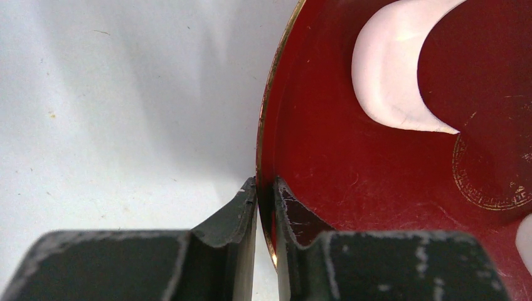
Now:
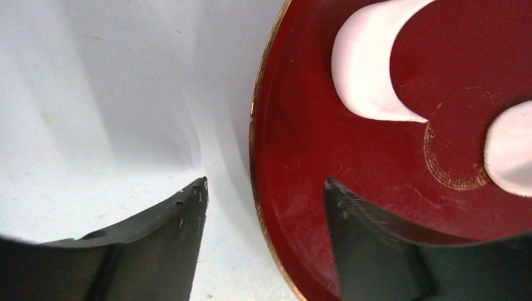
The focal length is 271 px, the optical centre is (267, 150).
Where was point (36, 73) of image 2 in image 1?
[43, 68]
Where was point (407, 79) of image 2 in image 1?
[437, 85]
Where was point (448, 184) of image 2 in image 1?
[478, 203]
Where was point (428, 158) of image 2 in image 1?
[457, 173]
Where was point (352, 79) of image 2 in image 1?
[374, 83]
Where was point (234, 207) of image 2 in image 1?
hidden
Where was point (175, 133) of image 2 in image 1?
[181, 134]
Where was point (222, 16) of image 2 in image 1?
[235, 12]
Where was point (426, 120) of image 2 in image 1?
[457, 131]
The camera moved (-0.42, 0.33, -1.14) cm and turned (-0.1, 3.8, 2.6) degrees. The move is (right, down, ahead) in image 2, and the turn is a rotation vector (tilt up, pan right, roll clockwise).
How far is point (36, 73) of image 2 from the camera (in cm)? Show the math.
Same point in image 1: (43, 68)
Lens distortion: small
With the camera's turn undone = (43, 68) rotated by (0.1, -3.8, -2.6) degrees = (7, 74)
Shift in x = 7 - 36 = -29 px
Pixels from centre = 7 - 267 = -260 px
Depth = (focal length * move right - pixels from centre * move ahead) / shift = (271 * (-0.42) - (-260) * (-1.14)) / (-29) = (-113.82 - 296.4) / (-29) = -410.22 / (-29) = 14.1 cm
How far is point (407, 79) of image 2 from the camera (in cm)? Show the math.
Same point in image 1: (437, 85)
Lens distortion: small
With the camera's turn undone = (437, 85) rotated by (0.1, -3.8, -2.6) degrees = (410, 80)
Shift in x = 410 - 407 = 3 px, too small to triangulate
Depth ~ 16.7 cm
